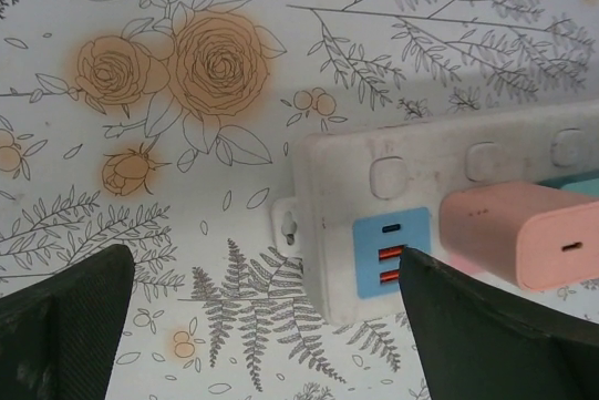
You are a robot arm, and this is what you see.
Is the pink plug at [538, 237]'s pixel x-coordinate greater than half the image width?
Yes.
Pushing the pink plug in a straight line until it touches the white power strip: which way does the pink plug travel in the camera's view, right or left?
Left.
